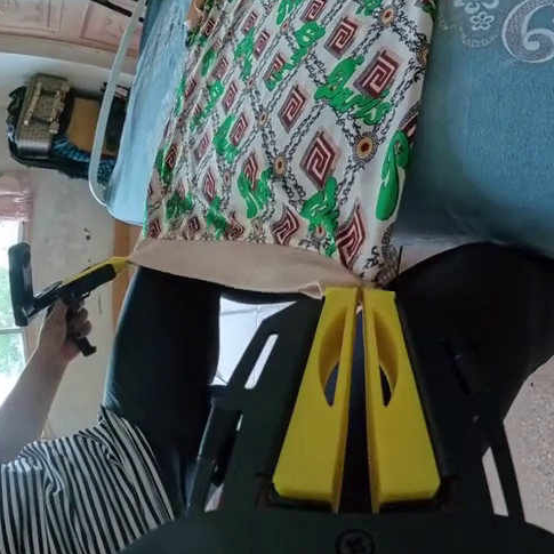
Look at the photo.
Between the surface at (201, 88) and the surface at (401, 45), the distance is 541mm.
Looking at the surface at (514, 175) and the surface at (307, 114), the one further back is the surface at (307, 114).
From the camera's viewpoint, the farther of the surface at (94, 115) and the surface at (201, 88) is the surface at (94, 115).
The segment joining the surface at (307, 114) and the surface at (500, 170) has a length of 250mm.
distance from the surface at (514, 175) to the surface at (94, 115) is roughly 3786mm
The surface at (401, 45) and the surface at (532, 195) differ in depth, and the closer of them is the surface at (532, 195).
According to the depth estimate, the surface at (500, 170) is 200mm from the camera.
